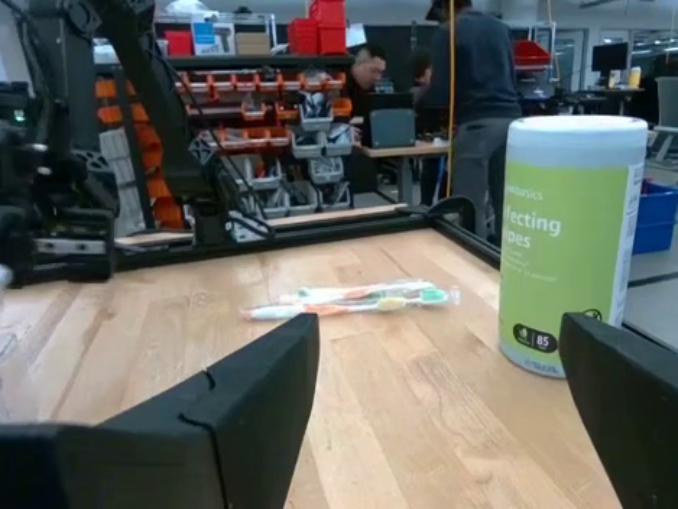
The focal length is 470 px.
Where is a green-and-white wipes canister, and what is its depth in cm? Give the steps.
Position in the image: (576, 155)
Edge pixels: (501, 241), (631, 249)
Size in pixels = sqrt((631 - 501)^2 + (249 - 241)^2) = 130 px
Actual size: about 10.2 cm
Distance from the camera = focal length * actual size / size in pixels = 470 * 10.2 / 130 = 36.9 cm
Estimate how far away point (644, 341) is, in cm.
8.6
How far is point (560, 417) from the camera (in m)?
0.36
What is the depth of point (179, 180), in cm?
66.5
